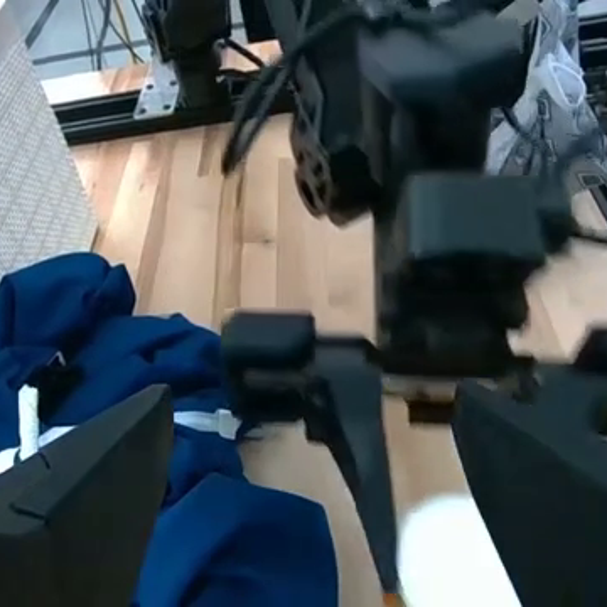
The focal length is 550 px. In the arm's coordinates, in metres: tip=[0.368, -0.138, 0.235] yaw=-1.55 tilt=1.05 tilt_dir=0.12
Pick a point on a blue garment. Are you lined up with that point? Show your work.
Blue garment: pixel (240, 542)
Where the gripper would land if it went straight down: below the image
Gap right in the image ≈ -0.044 m
Gap up in the image ≈ 0.013 m
Image right, in the arm's axes = (cos(yaw), sin(yaw)) = (cos(-1.55), sin(-1.55)) = (0.021, -1.000)
Image up, in the arm's axes = (-sin(yaw), cos(yaw)) = (1.000, 0.021)
Move = gap right × image right + gap up × image up = -0.044 × (0.021, -1.000) + 0.013 × (1.000, 0.021) = (0.012, 0.044) m
New position = tip + move = (0.368, -0.138) + (0.012, 0.044) = (0.380, -0.094) m
Distance to move = √(0.012² + 0.044²) = 0.046 m
Lined up (within 0.02 m)? 0.046 ≥ 0.02, so no
